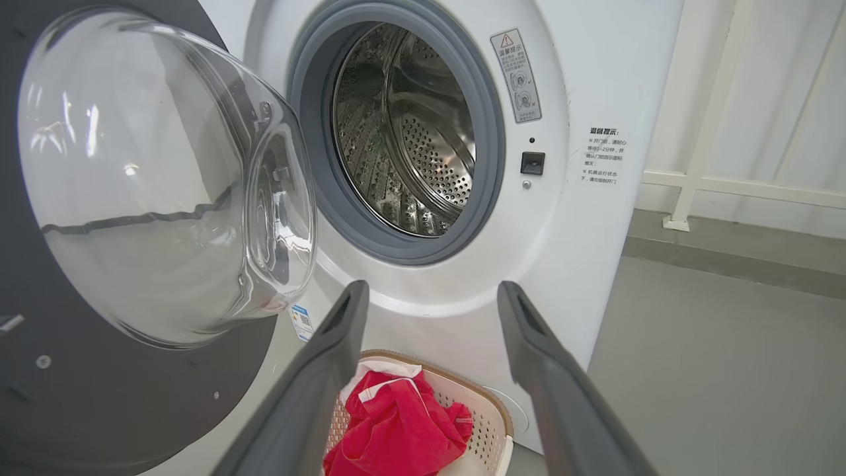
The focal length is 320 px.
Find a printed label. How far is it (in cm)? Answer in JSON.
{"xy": [506, 41], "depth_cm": 29.0}
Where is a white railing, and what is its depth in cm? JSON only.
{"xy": [691, 180], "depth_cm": 95.8}
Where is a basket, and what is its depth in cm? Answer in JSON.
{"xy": [492, 438], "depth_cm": 48.4}
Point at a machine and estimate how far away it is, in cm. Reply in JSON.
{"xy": [542, 100], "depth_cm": 29.7}
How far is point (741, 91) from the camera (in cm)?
87.6
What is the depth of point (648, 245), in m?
1.00
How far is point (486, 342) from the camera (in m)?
0.45
